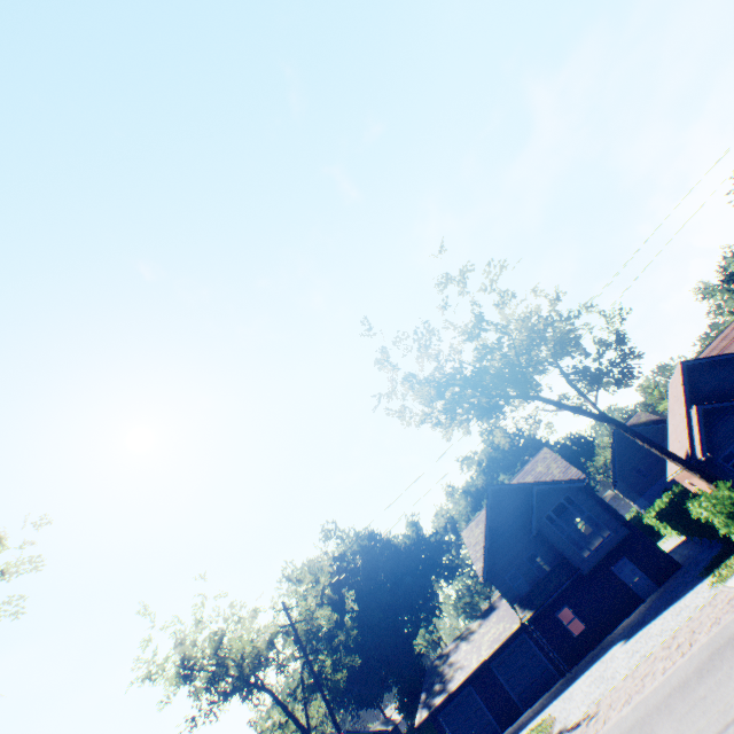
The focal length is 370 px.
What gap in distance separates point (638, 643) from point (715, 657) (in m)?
8.35

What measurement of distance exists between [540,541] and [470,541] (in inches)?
274

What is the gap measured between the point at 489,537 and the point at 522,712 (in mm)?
10574

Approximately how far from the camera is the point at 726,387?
974 inches

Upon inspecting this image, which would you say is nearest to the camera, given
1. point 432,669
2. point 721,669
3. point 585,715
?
point 721,669

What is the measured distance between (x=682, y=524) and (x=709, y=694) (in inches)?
707

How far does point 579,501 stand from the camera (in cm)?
2575

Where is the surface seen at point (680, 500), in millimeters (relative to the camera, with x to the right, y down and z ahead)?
(21434, 9130, 25078)

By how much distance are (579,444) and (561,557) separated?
4475cm

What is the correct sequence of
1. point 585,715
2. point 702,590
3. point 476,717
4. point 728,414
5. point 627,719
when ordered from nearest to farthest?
point 627,719 → point 585,715 → point 702,590 → point 728,414 → point 476,717

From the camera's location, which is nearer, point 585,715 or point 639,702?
point 639,702

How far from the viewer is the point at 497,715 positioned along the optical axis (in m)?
24.9

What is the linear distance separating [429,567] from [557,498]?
38719 mm

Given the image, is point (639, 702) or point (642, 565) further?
point (642, 565)

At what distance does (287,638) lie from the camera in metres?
29.4

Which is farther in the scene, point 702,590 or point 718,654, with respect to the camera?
point 702,590

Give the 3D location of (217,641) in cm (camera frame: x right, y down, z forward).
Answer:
(-1020, 1871, 2500)

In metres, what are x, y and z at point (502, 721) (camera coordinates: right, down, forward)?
(9.14, 23.86, 24.67)

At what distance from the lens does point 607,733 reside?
12.6m

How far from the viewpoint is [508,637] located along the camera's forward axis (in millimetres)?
25094

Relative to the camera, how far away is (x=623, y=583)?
2400cm

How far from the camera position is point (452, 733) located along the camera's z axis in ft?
84.9

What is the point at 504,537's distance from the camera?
93.0 ft
